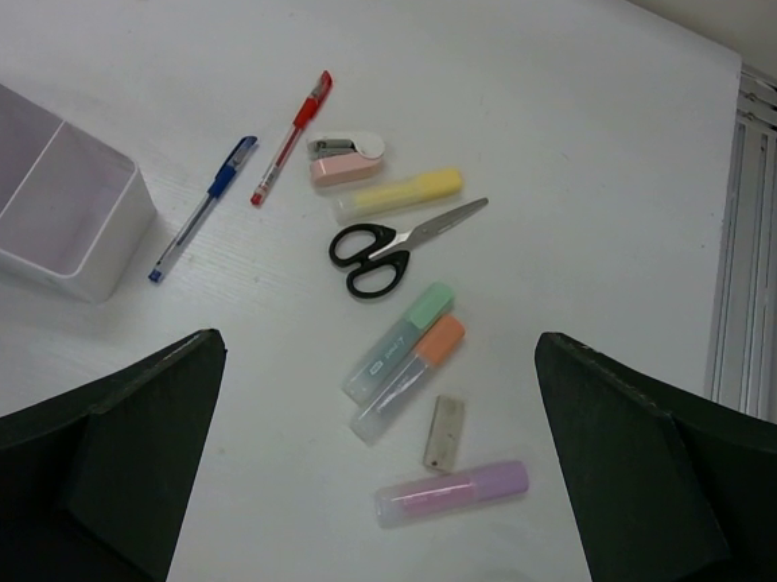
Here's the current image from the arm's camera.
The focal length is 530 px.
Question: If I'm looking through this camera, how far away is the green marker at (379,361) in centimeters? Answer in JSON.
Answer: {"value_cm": 41.0}

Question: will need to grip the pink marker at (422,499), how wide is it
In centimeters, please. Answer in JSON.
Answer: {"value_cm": 2.4}

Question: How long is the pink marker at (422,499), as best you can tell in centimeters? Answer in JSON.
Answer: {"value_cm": 11.5}

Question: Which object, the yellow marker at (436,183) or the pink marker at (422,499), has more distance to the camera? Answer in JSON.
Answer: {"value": "yellow marker"}

